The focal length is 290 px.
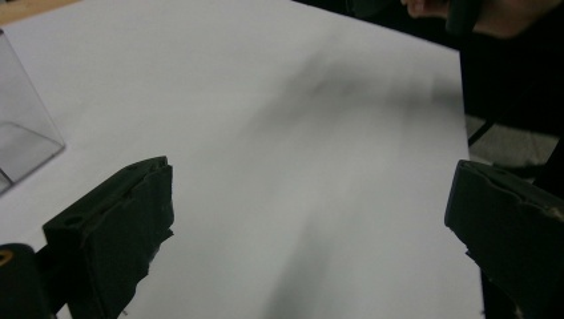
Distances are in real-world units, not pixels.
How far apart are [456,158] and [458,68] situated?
0.203 m

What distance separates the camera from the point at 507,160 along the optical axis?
1.215 metres

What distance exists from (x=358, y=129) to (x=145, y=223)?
0.235 meters

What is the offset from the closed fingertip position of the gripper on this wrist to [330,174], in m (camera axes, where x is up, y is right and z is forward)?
(-0.006, 0.029, 0.120)

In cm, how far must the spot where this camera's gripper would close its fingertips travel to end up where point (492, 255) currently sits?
6.2

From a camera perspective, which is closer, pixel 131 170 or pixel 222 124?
pixel 131 170

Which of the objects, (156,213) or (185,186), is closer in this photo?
(156,213)

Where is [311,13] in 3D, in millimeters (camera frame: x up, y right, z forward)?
(233, 50, 461)

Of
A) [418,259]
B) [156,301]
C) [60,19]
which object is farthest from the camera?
[60,19]

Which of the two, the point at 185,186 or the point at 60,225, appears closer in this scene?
the point at 60,225

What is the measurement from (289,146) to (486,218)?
0.181 meters

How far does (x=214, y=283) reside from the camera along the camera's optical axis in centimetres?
16.2

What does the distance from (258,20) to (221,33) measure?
73mm

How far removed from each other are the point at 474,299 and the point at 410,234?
0.170 feet

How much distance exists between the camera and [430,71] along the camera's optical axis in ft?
1.270

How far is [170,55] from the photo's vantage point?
31.8cm

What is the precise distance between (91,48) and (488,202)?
0.369 meters

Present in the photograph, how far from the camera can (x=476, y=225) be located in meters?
0.076

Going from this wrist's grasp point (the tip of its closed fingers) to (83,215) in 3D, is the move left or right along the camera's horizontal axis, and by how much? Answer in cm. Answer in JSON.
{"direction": "left", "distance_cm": 5.2}

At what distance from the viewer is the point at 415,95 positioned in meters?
0.338

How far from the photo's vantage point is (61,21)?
33.5 cm

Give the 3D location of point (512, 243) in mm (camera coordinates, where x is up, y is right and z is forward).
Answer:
(-20, 53, 66)

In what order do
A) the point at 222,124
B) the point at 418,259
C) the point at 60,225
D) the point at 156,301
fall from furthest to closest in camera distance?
the point at 222,124 → the point at 418,259 → the point at 156,301 → the point at 60,225

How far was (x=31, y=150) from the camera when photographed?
19.0 cm

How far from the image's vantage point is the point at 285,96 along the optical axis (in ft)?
0.974

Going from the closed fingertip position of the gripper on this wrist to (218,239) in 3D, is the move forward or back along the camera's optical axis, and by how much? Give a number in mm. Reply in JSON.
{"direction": "forward", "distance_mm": 68}

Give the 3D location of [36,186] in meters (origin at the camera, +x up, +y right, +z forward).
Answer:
(-0.018, -0.159, 0.186)
